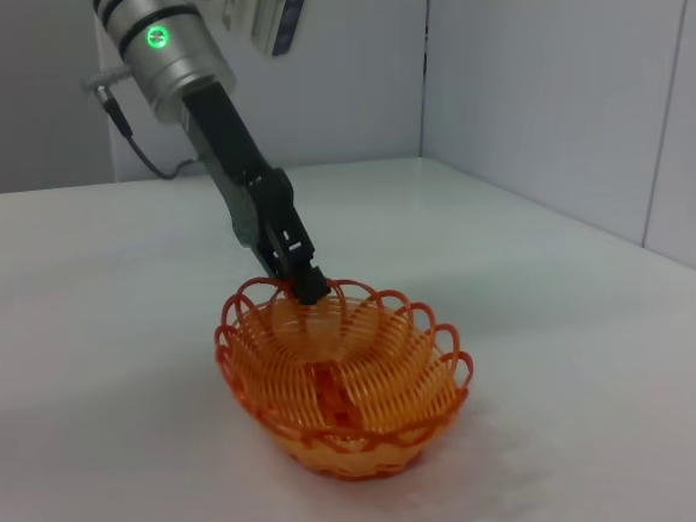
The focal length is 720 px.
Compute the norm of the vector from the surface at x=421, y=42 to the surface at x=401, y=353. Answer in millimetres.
598
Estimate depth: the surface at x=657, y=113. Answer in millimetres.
606
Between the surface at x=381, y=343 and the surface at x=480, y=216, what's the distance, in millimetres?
332
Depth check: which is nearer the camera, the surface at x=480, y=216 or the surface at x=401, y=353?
surface at x=401, y=353
